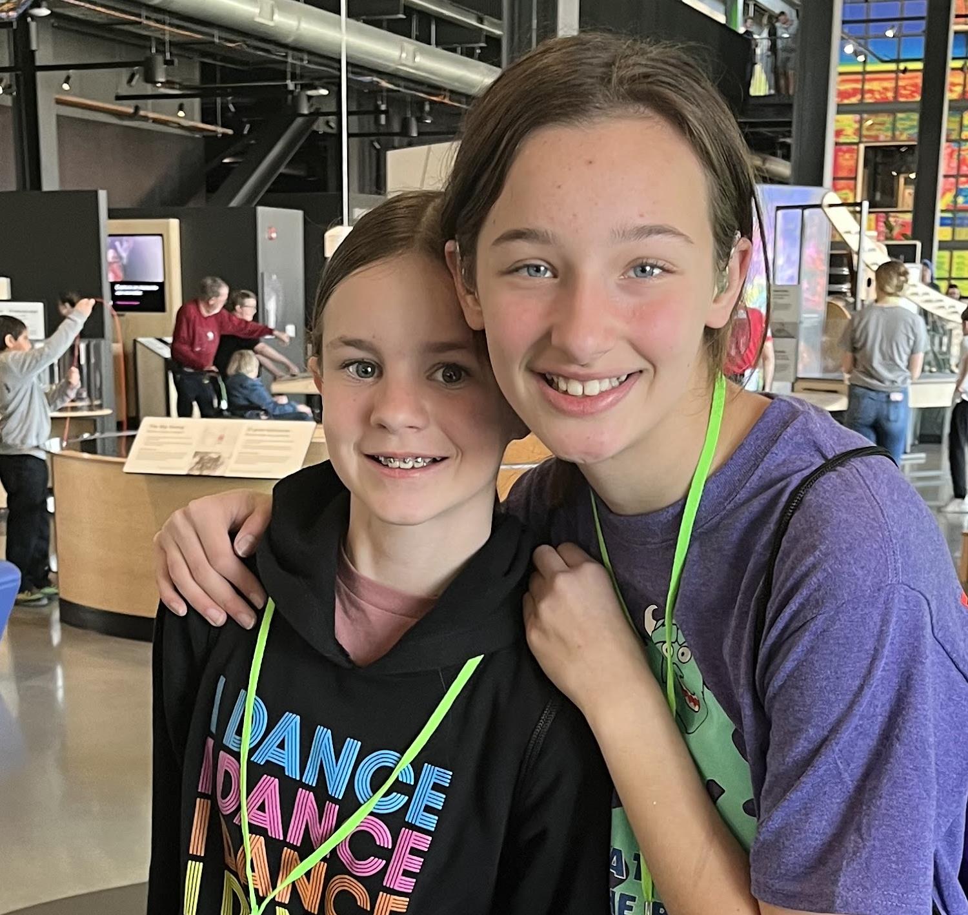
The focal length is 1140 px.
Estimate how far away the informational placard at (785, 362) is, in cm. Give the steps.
Edge pixels: (785, 337), (785, 382)
Real span: about 34.3 cm
Span in pixels = 382 - 337 = 45 px
Depth = focal length * real span / span in pixels = 1140 * 34.3 / 45 = 868.9 cm
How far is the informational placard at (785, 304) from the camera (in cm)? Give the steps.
Edge pixels: (785, 285), (785, 322)
Real span: about 28.9 cm
Span in pixels = 322 - 285 = 37 px
Depth = focal length * real span / span in pixels = 1140 * 28.9 / 37 = 890.4 cm
